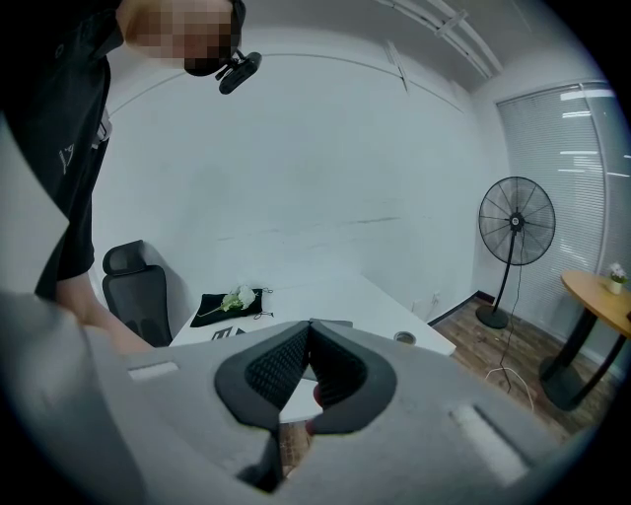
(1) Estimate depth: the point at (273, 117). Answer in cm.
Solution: 57.4 cm
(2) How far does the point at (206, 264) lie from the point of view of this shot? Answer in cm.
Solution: 67.2 cm
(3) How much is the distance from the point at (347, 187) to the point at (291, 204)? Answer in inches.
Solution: 11.9 in
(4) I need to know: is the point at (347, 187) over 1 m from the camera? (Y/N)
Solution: N
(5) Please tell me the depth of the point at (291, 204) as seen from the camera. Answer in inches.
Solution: 27.3 in
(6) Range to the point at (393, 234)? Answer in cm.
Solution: 84.3 cm
